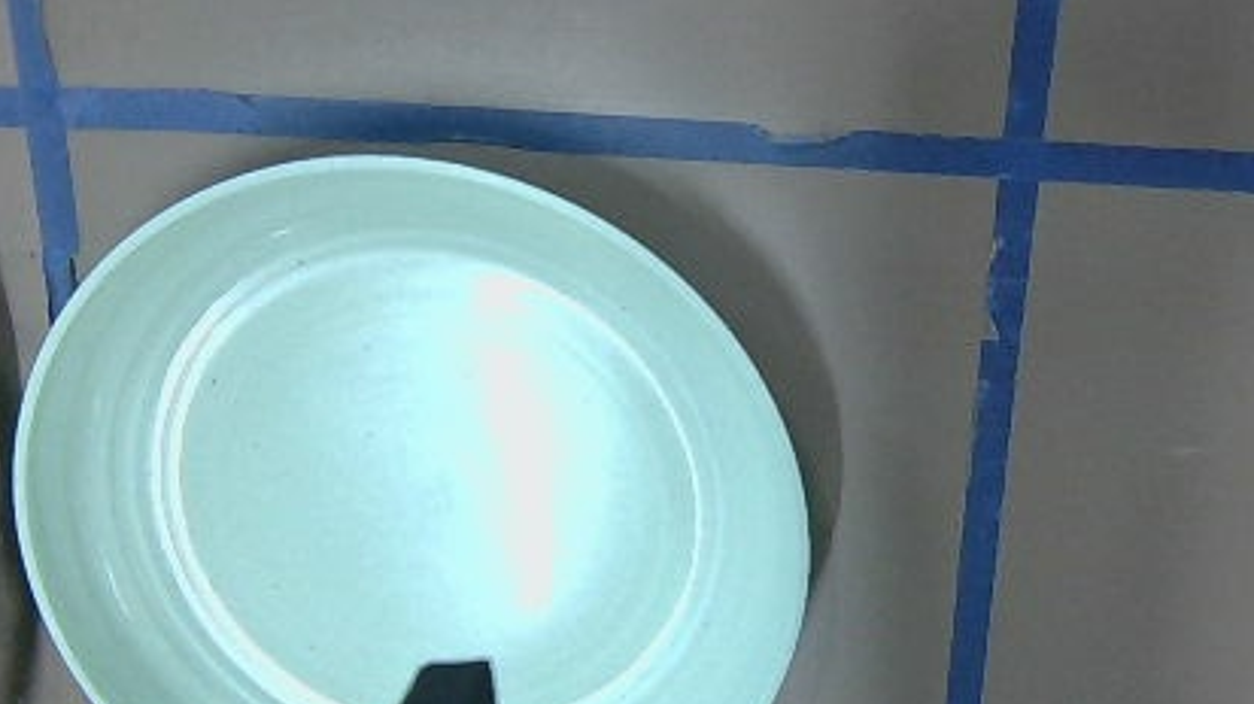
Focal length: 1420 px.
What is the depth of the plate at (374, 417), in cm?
34.6
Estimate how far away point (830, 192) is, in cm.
34.4
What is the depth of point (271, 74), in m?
0.339
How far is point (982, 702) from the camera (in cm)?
38.9
